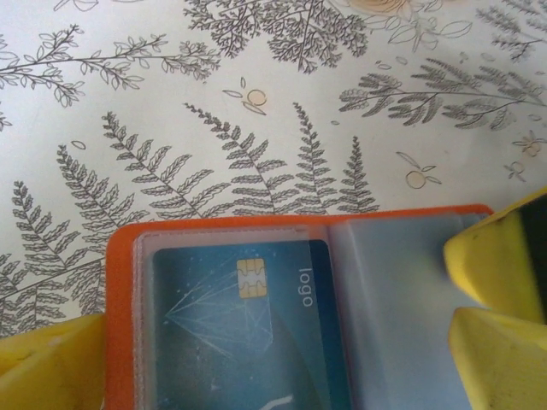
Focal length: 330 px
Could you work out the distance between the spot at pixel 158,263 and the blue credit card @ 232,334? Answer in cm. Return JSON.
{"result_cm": 2.8}
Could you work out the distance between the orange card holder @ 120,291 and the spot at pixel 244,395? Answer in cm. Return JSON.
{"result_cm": 4.3}
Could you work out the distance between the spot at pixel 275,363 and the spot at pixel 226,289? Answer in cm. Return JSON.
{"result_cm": 2.5}
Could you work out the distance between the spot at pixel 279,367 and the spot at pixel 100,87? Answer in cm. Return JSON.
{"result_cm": 11.6}
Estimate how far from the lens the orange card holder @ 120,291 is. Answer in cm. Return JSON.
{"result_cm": 8.9}
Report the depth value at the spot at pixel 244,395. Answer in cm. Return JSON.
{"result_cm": 8.8}
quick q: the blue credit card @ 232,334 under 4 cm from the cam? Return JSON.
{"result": false}
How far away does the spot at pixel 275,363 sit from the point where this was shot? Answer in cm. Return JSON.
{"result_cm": 9.3}
